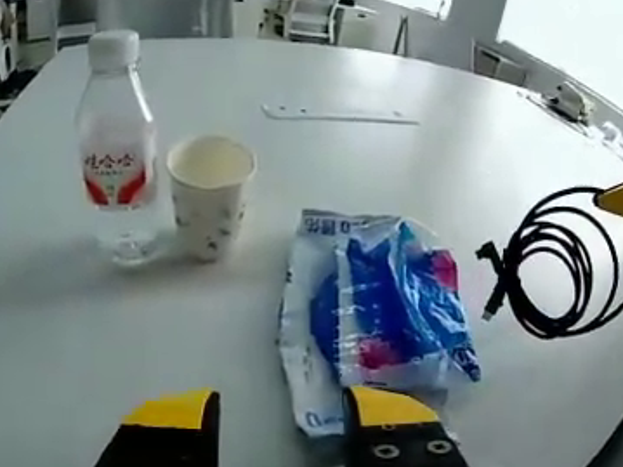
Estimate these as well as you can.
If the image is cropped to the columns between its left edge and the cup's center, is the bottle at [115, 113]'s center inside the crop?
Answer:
yes
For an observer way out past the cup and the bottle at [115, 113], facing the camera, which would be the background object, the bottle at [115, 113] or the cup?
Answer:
the bottle
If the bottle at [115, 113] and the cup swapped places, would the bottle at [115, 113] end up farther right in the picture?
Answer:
yes
